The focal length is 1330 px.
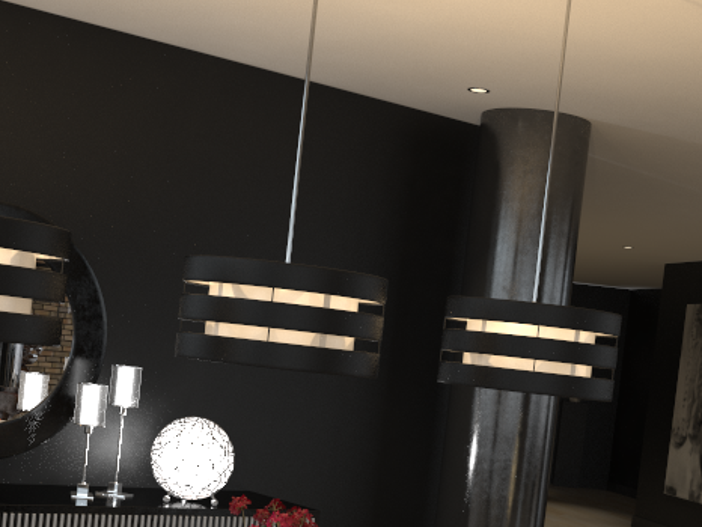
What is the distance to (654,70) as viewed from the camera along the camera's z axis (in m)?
5.43

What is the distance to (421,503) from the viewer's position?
22.6 feet

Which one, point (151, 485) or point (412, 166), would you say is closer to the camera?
point (151, 485)

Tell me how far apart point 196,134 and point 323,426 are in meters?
1.54

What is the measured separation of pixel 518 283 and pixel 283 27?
1.77 meters

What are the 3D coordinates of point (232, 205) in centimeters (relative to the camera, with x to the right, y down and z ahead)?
(-54, -26, 623)

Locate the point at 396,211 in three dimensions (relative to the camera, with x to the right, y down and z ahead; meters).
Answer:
(0.23, -0.26, 6.78)

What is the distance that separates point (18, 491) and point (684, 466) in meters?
8.51

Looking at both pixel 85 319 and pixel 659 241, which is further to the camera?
pixel 659 241

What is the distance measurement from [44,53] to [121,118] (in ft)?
1.37

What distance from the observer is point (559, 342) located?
3.78 metres

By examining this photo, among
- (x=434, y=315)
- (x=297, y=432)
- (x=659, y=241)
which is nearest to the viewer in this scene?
(x=297, y=432)

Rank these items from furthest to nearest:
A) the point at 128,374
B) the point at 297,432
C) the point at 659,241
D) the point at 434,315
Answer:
the point at 659,241, the point at 434,315, the point at 297,432, the point at 128,374

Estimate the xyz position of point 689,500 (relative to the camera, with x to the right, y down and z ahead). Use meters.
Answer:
(3.22, 2.24, 12.39)

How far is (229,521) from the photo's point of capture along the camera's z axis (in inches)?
217

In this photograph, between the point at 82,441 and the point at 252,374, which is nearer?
the point at 82,441

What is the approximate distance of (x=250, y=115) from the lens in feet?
20.6

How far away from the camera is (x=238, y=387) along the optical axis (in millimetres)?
6252

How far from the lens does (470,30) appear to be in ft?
17.0

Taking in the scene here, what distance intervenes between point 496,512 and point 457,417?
20.1 inches

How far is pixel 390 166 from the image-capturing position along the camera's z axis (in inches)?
266

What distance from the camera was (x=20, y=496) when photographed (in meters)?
5.24

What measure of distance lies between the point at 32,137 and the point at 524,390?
2.77 meters
